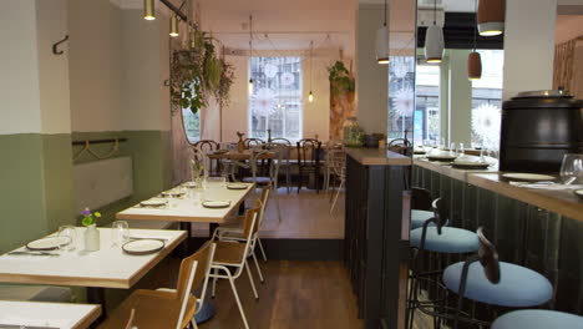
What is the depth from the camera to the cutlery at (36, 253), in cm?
202.9
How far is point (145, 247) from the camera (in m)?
2.088
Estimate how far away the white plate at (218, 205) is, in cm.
299.1
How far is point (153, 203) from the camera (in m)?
3.062
